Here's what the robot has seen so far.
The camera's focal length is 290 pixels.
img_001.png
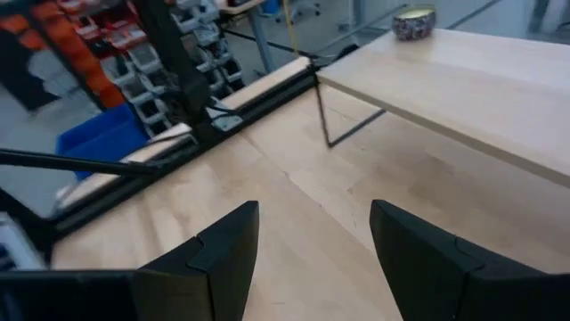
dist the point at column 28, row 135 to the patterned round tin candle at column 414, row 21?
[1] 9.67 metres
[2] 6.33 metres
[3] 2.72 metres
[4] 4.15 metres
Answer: [4]
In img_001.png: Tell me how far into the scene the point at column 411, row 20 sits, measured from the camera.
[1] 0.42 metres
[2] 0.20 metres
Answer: [1]
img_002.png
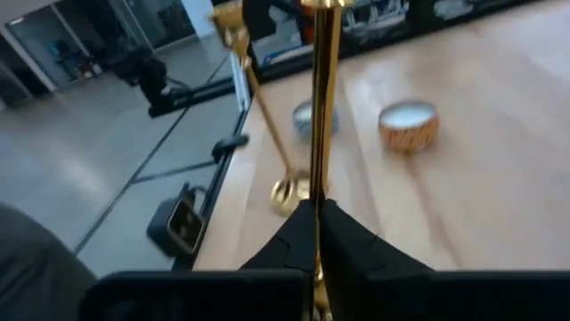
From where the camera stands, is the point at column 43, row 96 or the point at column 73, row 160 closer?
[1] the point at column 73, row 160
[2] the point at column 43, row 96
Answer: [1]
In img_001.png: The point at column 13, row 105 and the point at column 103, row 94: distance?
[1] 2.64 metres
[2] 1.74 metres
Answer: [1]
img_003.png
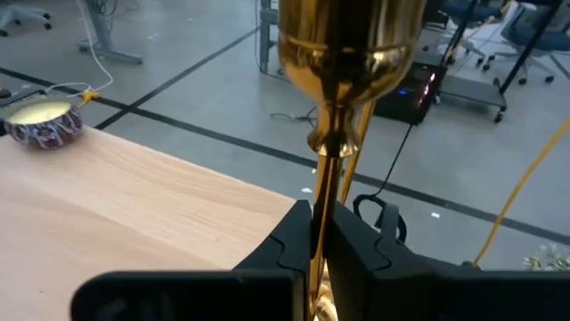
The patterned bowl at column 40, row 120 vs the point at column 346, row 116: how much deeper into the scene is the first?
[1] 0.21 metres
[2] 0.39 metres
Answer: [1]
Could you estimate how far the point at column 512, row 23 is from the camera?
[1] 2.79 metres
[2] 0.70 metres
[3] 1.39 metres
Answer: [1]
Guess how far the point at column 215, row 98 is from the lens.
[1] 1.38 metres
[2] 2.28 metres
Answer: [2]
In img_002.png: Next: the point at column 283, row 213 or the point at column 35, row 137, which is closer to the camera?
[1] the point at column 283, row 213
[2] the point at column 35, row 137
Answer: [1]
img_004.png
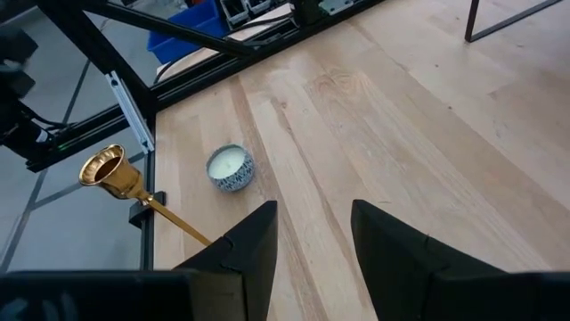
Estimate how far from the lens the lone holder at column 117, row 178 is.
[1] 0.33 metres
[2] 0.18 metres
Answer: [2]
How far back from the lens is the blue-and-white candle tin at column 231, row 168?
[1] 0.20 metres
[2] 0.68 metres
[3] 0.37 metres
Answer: [3]
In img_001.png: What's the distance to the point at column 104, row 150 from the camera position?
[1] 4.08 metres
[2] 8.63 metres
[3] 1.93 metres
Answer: [3]
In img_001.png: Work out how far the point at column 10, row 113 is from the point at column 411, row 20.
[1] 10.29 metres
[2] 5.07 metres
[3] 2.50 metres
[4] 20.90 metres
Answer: [2]
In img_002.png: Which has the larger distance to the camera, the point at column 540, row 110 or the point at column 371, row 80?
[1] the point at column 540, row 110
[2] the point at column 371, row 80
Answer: [2]
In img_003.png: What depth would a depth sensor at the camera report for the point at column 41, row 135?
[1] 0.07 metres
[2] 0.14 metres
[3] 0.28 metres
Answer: [3]
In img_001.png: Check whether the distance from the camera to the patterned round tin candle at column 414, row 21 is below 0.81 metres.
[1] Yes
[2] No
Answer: [1]
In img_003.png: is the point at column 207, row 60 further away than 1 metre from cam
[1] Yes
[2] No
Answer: [1]
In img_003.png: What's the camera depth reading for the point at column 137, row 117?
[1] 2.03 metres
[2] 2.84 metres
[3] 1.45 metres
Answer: [1]
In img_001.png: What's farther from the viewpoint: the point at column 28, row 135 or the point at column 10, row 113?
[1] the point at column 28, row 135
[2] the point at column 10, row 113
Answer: [2]
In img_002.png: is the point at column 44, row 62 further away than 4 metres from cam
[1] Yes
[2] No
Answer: [1]
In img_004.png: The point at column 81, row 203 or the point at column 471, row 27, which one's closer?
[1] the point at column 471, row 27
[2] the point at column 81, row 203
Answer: [1]
